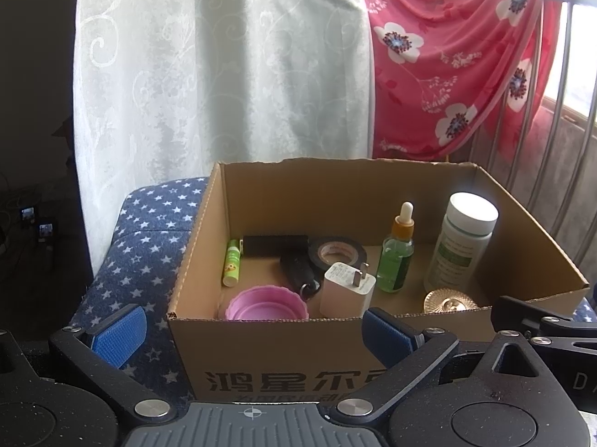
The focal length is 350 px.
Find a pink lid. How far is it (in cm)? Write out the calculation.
Location: (266, 303)
Edge pixels: (228, 303), (304, 302)
Size in pixels = √((304 − 228)² + (303 − 302)²) = 76 px
Real size ≈ 6.7 cm
Depth = focal length × real size ÷ size in pixels = 350 × 6.7 ÷ 76 = 30.9 cm
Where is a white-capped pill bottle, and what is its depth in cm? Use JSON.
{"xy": [461, 243], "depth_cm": 27.1}
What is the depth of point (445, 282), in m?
0.299
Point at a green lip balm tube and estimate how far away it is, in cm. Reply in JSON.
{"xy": [232, 262], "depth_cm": 36.4}
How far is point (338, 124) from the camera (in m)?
1.104
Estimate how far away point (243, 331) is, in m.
0.180
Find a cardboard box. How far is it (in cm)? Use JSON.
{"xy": [266, 353], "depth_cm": 19.2}
